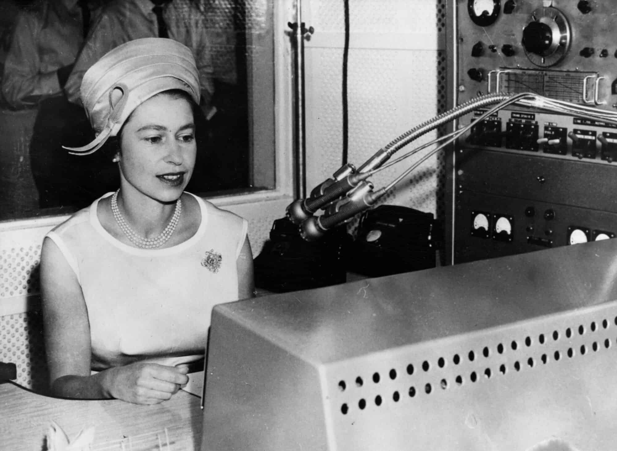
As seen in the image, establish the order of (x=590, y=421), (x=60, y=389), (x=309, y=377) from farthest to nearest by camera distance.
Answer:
(x=60, y=389) > (x=590, y=421) > (x=309, y=377)

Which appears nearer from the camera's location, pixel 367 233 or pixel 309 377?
pixel 309 377

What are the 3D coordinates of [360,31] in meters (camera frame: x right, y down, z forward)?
(0.19, -0.71, 2.66)

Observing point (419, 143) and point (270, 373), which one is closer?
point (270, 373)

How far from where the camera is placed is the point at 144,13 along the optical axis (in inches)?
118

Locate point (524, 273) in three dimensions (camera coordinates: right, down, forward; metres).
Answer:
(0.28, 0.06, 0.95)

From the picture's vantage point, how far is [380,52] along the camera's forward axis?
261cm

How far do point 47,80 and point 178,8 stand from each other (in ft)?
2.00

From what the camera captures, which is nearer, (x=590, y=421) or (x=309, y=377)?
(x=309, y=377)

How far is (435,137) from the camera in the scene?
7.88 ft

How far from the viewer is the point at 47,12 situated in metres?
2.86

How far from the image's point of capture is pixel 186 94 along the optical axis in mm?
1834

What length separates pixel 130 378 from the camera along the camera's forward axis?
4.25 ft

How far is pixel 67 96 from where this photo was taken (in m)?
2.90

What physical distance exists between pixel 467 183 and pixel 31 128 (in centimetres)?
173

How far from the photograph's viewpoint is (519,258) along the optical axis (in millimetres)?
1005

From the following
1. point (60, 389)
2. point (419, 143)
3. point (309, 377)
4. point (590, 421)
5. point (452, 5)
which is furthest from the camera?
point (419, 143)

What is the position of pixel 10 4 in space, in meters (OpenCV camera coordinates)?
(-1.17, -0.87, 2.84)

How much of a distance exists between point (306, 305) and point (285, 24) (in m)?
2.26

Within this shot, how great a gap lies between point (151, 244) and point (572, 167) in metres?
1.10

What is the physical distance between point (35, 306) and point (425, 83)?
5.10ft

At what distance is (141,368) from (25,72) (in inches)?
76.5

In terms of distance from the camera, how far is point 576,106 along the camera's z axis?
2.99 ft
